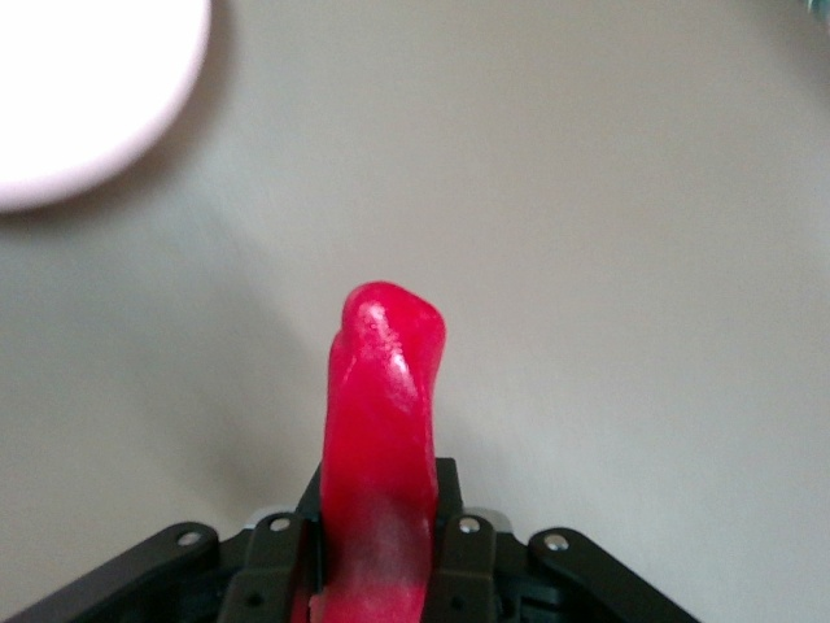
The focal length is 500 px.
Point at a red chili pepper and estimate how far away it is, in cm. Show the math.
Location: (379, 487)
Endpoints: (323, 450), (433, 458)
Apparent size = sqrt((433 - 323)^2 + (458 - 450)^2) = 110 px
Actual size: about 2.6 cm
Distance = focal length * actual size / apparent size = 500 * 2.6 / 110 = 11.8 cm
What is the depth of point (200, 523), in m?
0.115
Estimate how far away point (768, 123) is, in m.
0.299
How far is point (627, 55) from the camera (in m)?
0.286
